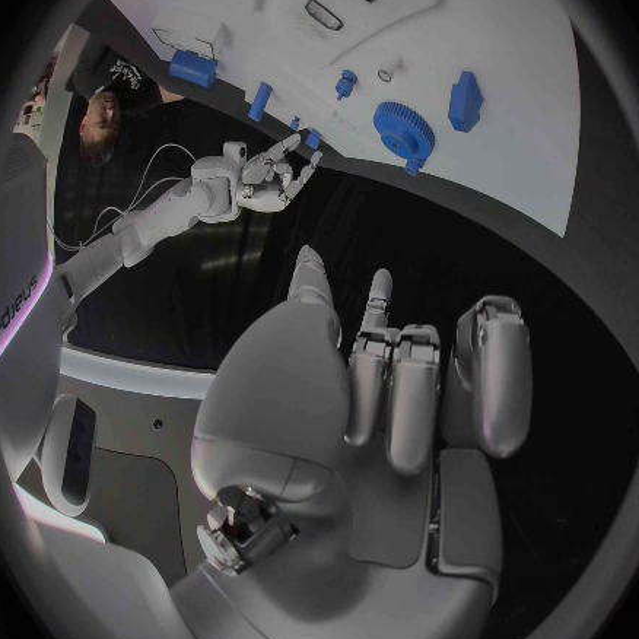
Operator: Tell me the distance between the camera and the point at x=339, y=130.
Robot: 9.5 inches
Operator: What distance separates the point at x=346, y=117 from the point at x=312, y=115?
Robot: 1.8 inches
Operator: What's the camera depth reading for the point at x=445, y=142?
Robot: 5.0 inches
